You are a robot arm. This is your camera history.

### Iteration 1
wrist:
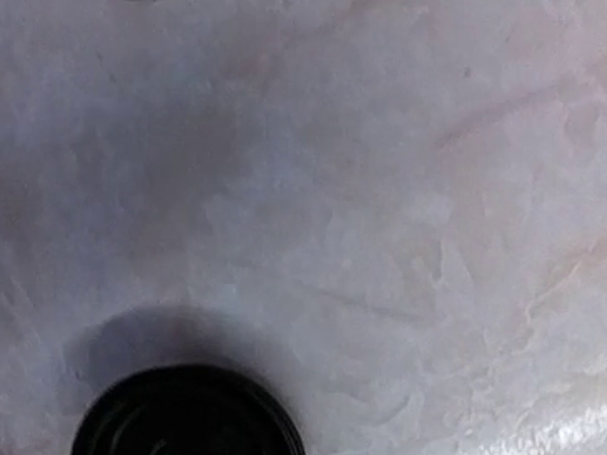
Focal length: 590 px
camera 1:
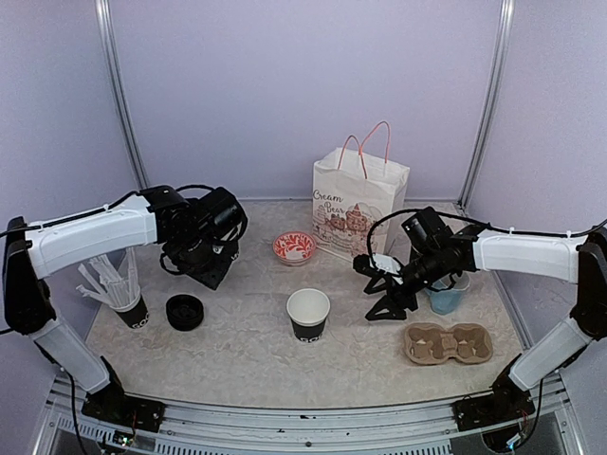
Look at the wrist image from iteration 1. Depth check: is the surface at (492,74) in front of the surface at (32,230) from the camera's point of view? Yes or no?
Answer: Yes.
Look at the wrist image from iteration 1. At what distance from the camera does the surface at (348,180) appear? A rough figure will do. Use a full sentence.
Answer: The distance between the lens and the surface at (348,180) is 227 millimetres.

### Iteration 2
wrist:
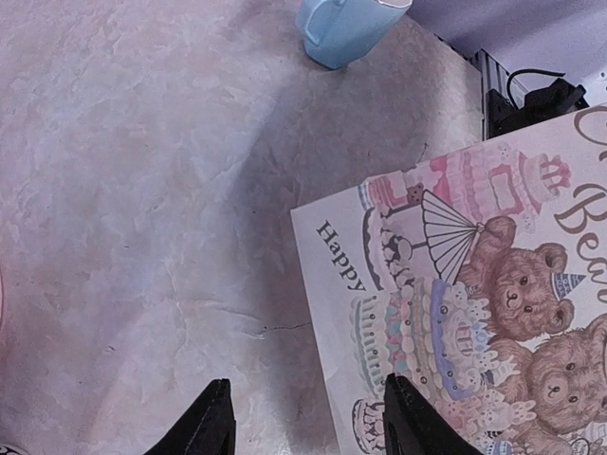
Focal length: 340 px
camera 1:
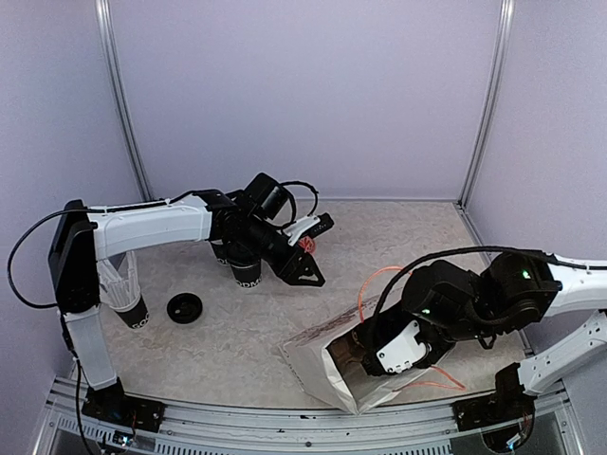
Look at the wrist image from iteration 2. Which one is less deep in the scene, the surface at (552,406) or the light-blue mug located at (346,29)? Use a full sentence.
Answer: Between the surface at (552,406) and the light-blue mug located at (346,29), the one closer to the camera is the surface at (552,406).
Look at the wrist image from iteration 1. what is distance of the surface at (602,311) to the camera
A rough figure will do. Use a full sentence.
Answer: From the lens, the surface at (602,311) is about 206 millimetres away.
